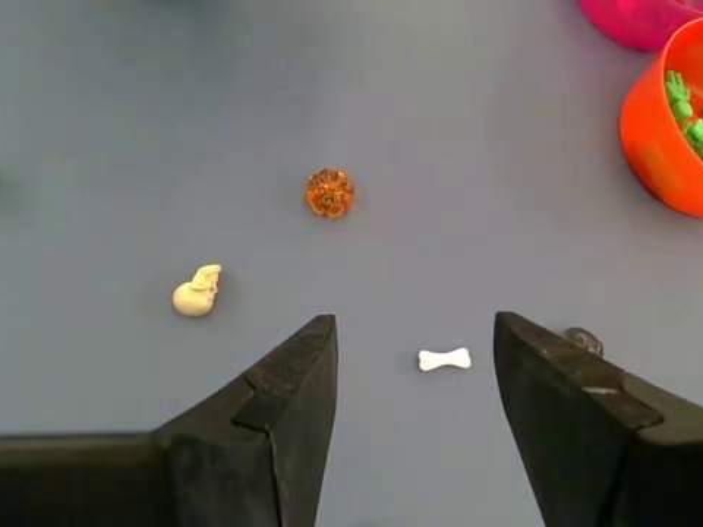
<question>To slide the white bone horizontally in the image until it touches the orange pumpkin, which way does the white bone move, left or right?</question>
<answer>Left</answer>
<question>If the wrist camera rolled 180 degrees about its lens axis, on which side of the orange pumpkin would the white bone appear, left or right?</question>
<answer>Left</answer>
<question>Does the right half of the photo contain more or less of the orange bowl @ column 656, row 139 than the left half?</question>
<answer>More</answer>
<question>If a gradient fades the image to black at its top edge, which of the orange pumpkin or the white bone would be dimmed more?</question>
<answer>The orange pumpkin</answer>
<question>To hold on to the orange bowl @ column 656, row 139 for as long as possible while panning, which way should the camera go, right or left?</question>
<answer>Right</answer>
